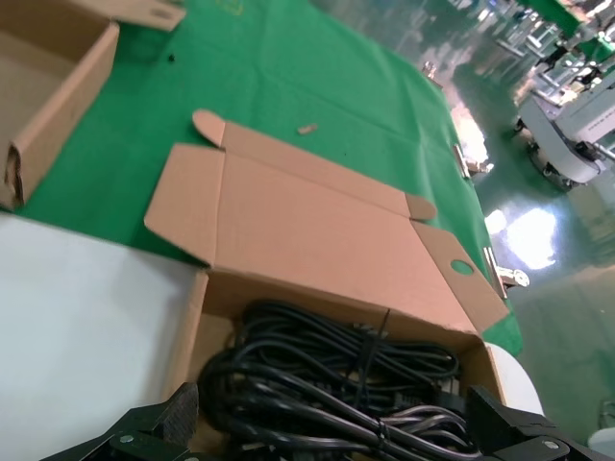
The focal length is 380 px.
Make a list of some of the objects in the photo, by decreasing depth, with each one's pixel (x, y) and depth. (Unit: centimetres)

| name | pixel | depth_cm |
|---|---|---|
| metal clamp | [429, 69] | 78.5 |
| green tablecloth | [286, 70] | 51.8 |
| metal clamp | [502, 279] | 49.4 |
| open cardboard box | [57, 56] | 34.0 |
| open cardboard box | [267, 217] | 31.3 |
| black cable bundle | [295, 383] | 23.1 |

